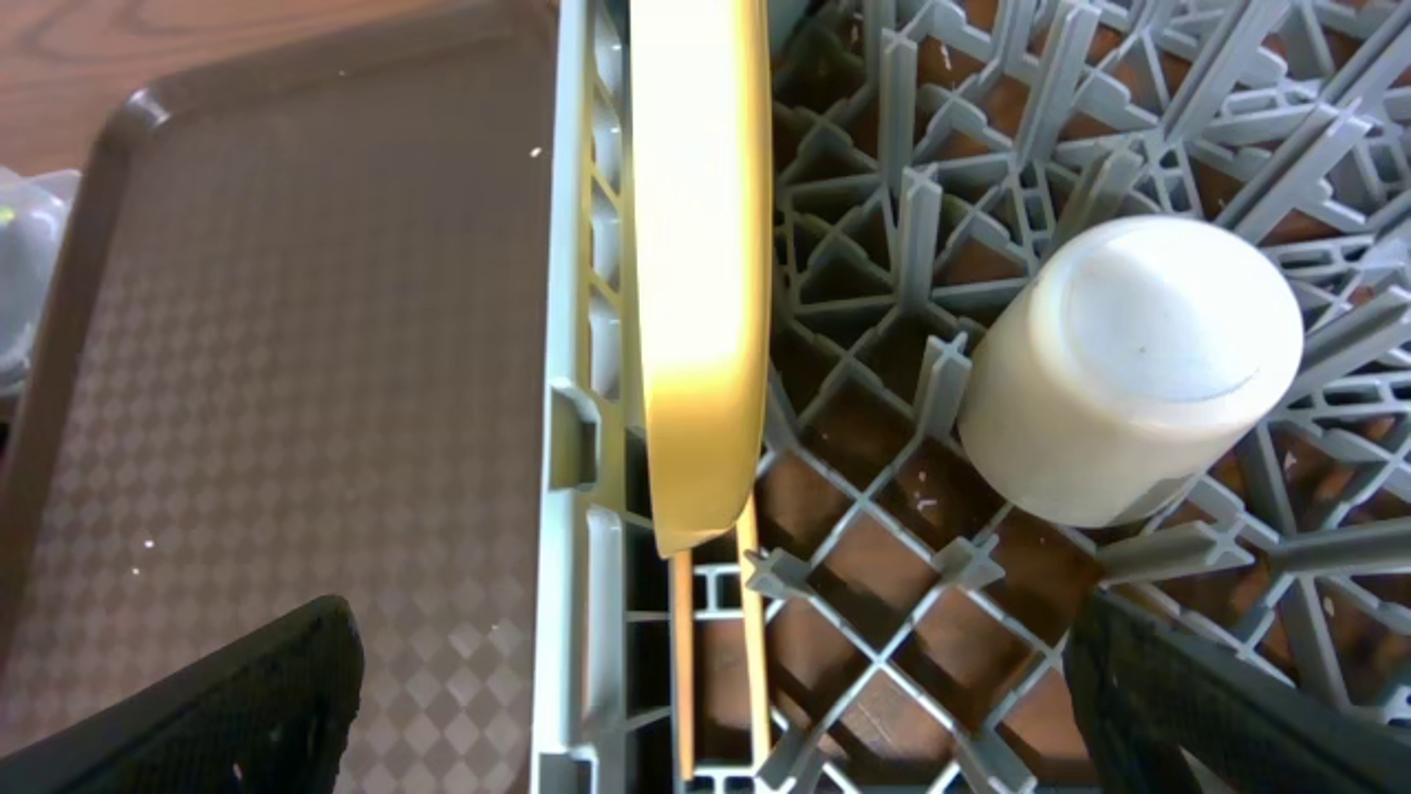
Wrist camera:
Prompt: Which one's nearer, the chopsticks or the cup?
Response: That would be the cup.

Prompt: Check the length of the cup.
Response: I'd guess 3.9 in.

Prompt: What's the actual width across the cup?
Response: Something like 2.4 in.

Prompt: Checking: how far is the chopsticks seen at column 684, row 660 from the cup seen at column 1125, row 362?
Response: My estimate is 6.7 in.

